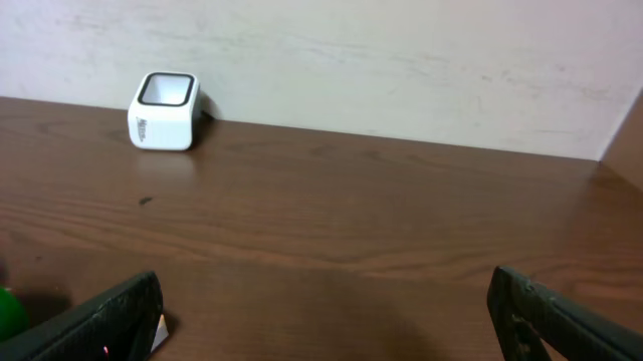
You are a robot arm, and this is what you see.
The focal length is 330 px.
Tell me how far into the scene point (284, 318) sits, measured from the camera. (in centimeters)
27.0 centimeters
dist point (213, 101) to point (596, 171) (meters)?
0.709 meters
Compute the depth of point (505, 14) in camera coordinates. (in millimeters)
510 millimeters
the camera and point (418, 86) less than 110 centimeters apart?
Yes
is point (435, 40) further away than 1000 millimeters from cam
No
